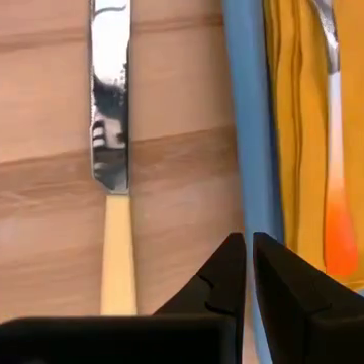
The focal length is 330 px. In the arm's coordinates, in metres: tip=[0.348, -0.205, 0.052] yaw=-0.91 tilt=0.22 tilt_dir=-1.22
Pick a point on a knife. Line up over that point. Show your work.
Knife: pixel (113, 173)
Where the gripper would land: (210, 177)
Offset right in the image ~ -0.045 m
Offset up in the image ~ 0.007 m
Image right, in the arm's axes = (cos(yaw), sin(yaw)) = (cos(-0.91), sin(-0.91)) = (0.614, -0.790)
Image up, in the arm's axes = (-sin(yaw), cos(yaw)) = (0.790, 0.614)
Move = offset right * image right + offset up * image up = -0.045 * (0.614, -0.790) + 0.007 * (0.790, 0.614) = (-0.022, 0.040) m
New position = tip + move = (0.348, -0.205) + (-0.022, 0.040) = (0.326, -0.165) m
Length of the move = sqrt((-0.022)**2 + 0.040**2) = 0.046 m
Lined up already (within 0.02 m)? 0.046 >= 0.02, so no
